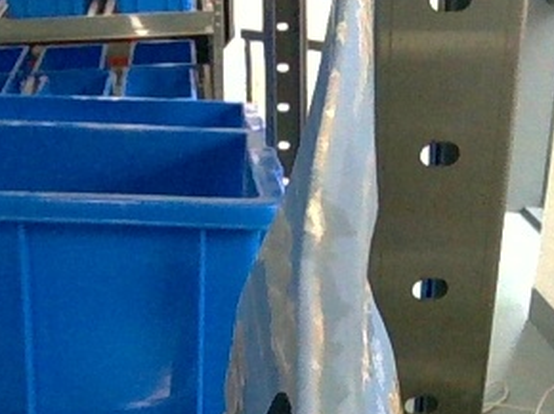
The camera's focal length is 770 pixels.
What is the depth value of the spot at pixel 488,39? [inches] 10.4 inches
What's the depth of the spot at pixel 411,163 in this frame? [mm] 280 millimetres
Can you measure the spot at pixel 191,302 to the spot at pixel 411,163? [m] 0.185 metres
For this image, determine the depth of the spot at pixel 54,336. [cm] 42.6 centimetres
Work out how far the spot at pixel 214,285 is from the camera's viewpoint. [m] 0.419 metres
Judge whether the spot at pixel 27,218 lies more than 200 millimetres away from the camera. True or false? true
